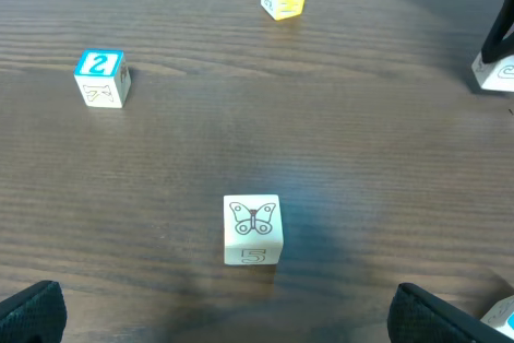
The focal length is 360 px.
(1) How far should you strafe to line up with the butterfly block at (x=102, y=72)? Answer in inches.
Solution: Left: 3 inches.
(2) Up-down offset from the TCP line to the butterfly block at (x=102, y=72), per the wrist camera? Answer in inches.
Solution: Up: 1 inch.
(3) Would a 20 inches advance of the TCP along its approach vector fall short of the butterfly block at (x=102, y=72)? True or false?
Solution: False.
